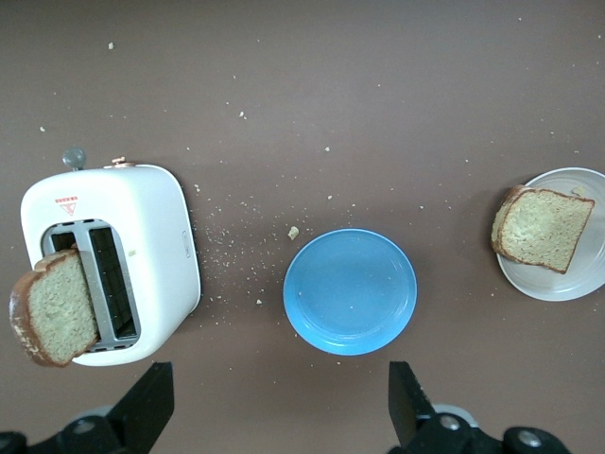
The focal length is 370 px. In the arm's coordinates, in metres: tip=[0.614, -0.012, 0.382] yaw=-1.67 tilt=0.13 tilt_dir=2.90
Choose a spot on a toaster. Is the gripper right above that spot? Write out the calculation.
Toaster: at (162, 236)
Going straight down, the gripper lands at: (303, 217)
Gap right in the picture ≈ -0.164 m
Gap up in the picture ≈ 0.001 m
Picture right, in the arm's axes = (cos(yaw), sin(yaw)) = (cos(-1.67), sin(-1.67)) = (-0.099, -0.995)
Picture up, in the arm's axes = (-sin(yaw), cos(yaw)) = (0.995, -0.099)
Move = gap right × picture right + gap up × picture up = -0.164 × (-0.099, -0.995) + 0.001 × (0.995, -0.099) = (0.017, 0.163) m
Goal = tip + move = (0.614, -0.012) + (0.017, 0.163) = (0.631, 0.151) m
Length of the move = √(0.017² + 0.163²) = 0.164 m
Lined up (within 0.02 m)? 0.164 ≥ 0.02, so no
